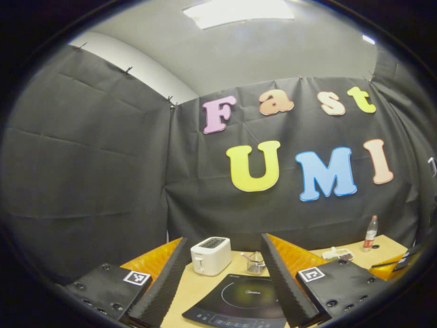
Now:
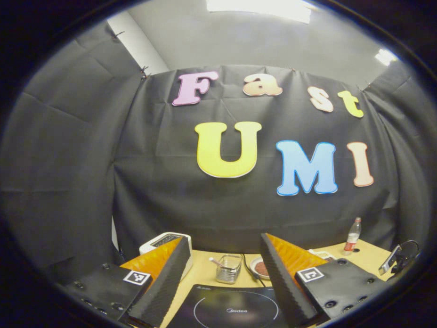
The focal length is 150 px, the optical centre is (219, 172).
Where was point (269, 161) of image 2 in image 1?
[291, 172]
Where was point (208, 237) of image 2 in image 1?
[246, 239]
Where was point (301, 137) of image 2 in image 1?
[317, 146]
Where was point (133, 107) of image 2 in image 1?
[170, 138]
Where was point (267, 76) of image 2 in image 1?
[277, 91]
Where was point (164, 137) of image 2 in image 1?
[203, 162]
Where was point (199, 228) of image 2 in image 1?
[239, 233]
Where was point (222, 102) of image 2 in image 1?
[245, 125]
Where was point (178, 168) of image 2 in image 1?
[217, 186]
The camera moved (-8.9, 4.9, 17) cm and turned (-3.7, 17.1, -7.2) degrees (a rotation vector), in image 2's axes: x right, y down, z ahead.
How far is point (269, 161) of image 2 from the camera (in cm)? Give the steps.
Match in image 1: (291, 172)
Lens distortion: too large to triangulate
Depth ~ 71.8 cm
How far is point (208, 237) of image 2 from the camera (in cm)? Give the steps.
Match in image 1: (246, 239)
Lens distortion: too large to triangulate
Depth ~ 68.8 cm
